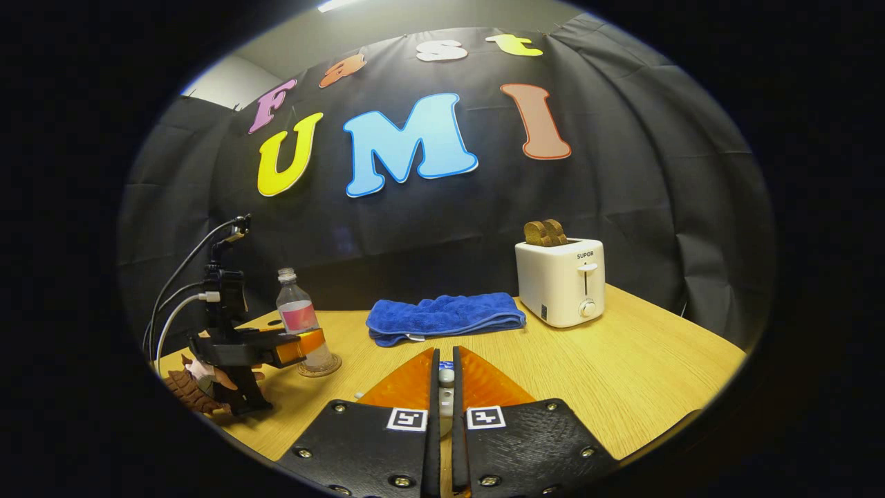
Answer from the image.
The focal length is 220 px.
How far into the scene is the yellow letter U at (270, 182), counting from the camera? 56 centimeters
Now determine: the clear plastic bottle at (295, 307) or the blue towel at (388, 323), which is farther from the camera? The blue towel
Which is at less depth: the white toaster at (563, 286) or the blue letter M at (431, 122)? The white toaster
